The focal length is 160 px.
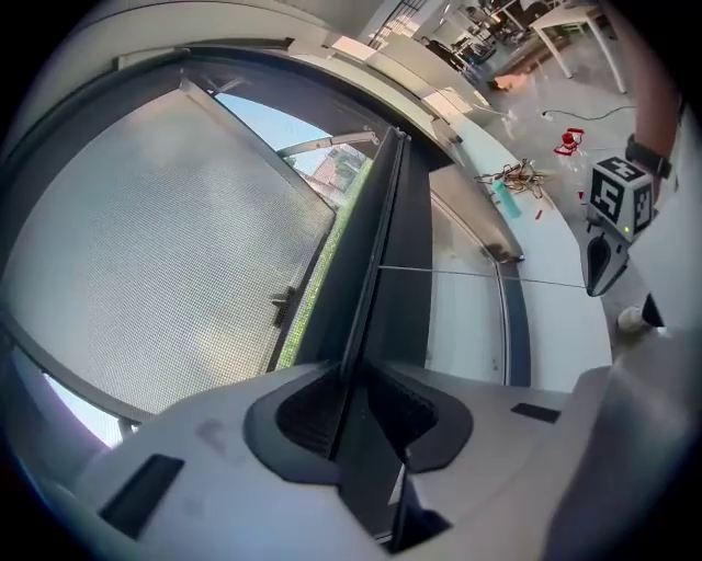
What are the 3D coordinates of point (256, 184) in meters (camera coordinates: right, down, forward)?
(-0.303, -0.294, 0.425)

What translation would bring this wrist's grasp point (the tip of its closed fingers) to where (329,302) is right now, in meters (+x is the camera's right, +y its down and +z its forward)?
(-0.027, -0.035, 0.017)

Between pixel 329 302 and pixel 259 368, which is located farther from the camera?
pixel 259 368

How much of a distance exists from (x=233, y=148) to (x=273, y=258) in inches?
14.94

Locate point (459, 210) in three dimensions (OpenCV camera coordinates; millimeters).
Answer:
(362, -240, 495)

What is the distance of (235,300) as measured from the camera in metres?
0.36

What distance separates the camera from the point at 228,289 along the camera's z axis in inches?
13.99

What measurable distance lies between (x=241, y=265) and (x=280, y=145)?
1.309 feet

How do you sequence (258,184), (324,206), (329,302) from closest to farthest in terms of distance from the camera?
(329,302) → (258,184) → (324,206)

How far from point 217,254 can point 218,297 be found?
0.351 ft

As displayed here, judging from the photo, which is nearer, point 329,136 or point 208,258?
point 208,258

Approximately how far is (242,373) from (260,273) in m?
0.27

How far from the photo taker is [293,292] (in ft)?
1.53

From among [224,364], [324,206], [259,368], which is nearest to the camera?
[224,364]

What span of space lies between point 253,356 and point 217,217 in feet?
1.24

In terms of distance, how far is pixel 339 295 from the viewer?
0.13 meters

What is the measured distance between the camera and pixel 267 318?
0.42 meters

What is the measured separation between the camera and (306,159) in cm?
46.0

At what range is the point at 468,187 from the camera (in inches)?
16.72

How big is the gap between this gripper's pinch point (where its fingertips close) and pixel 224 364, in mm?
408

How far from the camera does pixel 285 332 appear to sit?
1.393 feet

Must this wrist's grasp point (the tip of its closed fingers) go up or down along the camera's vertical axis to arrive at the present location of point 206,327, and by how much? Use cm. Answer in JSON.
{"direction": "down", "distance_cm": 5.7}

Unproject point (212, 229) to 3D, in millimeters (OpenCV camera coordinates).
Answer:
(-360, -128, 334)

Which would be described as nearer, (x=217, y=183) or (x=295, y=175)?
(x=217, y=183)

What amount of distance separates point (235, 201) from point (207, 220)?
97 mm

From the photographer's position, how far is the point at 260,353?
383 mm

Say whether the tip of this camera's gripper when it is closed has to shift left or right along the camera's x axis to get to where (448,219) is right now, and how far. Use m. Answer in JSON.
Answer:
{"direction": "right", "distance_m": 0.320}
